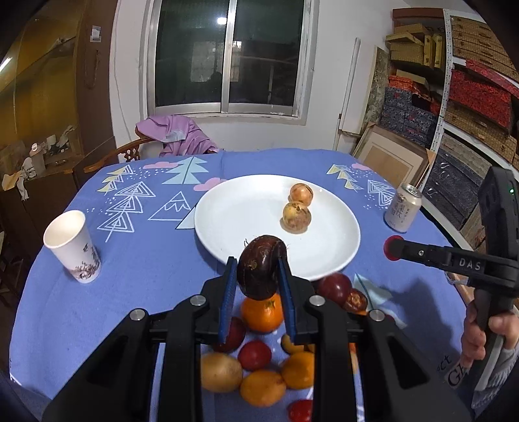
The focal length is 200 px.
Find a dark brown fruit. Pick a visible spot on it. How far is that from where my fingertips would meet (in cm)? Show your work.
Where the fingertips would meet: pixel (256, 265), depth ≈ 13.1 cm
Dark brown fruit: pixel (256, 274), depth ≈ 10.8 cm
Ahead = object depth - fingertip depth = 10.8 - 13.1 = -2.3 cm
Right of the fingertips ≈ 0.0 cm
Down from the fingertips ≈ -0.1 cm
Total distance = sqrt(ahead^2 + right^2 + down^2) = sqrt((-2.3)^2 + 0.0^2 + (-0.1)^2) = 2.3 cm
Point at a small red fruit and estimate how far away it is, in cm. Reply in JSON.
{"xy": [255, 355], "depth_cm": 14.5}
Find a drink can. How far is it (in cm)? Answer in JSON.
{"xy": [406, 203], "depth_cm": 30.7}
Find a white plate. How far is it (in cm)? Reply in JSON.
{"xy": [240, 210], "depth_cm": 34.6}
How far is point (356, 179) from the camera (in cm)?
50.5
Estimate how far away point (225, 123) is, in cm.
125.4
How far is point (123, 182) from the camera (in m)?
0.40
